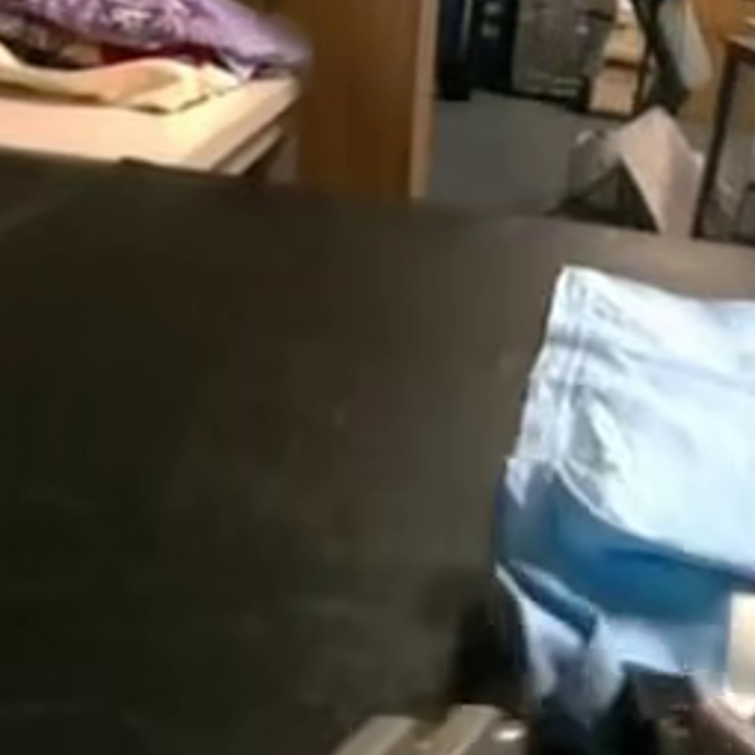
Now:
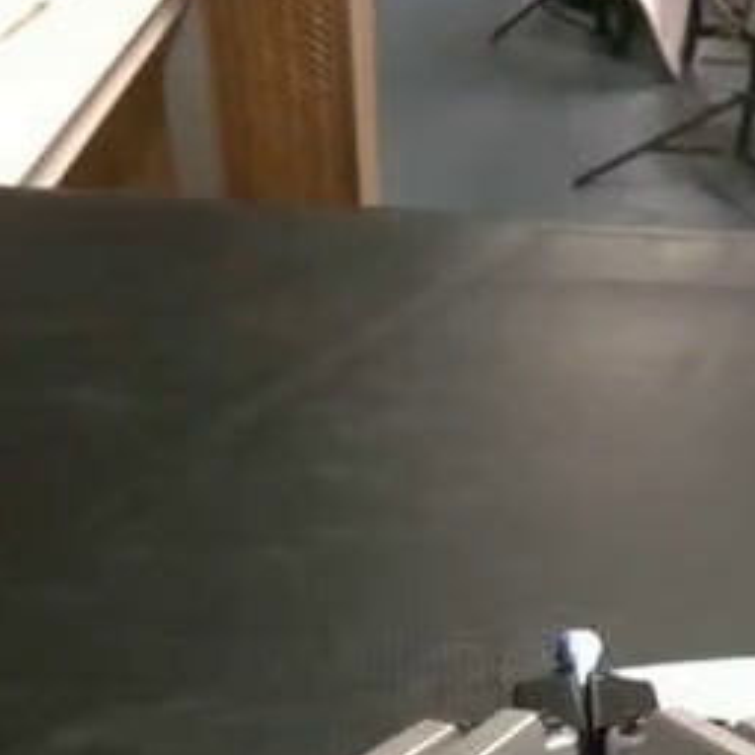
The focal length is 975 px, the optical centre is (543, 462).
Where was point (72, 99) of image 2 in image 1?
[223, 150]
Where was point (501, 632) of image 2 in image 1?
[497, 351]
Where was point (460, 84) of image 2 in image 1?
hidden
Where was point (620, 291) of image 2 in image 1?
[589, 251]
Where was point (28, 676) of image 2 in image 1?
[233, 331]
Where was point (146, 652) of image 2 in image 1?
[297, 332]
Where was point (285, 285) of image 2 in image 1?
[374, 225]
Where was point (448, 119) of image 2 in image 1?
hidden
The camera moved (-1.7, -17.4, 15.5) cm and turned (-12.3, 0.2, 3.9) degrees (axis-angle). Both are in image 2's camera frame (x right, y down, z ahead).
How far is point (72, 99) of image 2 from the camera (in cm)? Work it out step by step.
Same point in image 1: (223, 150)
Lens distortion: small
Without the rotation = (223, 150) rotated by (12.3, -0.2, -3.9) degrees = (158, -76)
Shift in y = -76 − 99 = -175 px
Pixels from centre = -76 − 462 = -538 px
Depth = (focal length × move down − pixels from centre × move ahead) / shift = (975 × (-17.4) − (-538) × 15.5) / (-175) = (-16965 − (-8339)) / (-175) = -8626 / (-175) = 49.3 cm
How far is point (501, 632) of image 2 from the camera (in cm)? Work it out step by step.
Same point in image 1: (497, 351)
Lens distortion: small
Without the rotation = (497, 351) rotated by (12.3, -0.2, -3.9) degrees = (476, 134)
Shift in y = 134 − 632 = -498 px
Pixels from centre = 134 − 462 = -328 px
Depth = (focal length × move down − pixels from centre × move ahead) / shift = (975 × (-17.4) − (-328) × 15.5) / (-498) = (-16965 − (-5084)) / (-498) = -11881 / (-498) = 23.9 cm
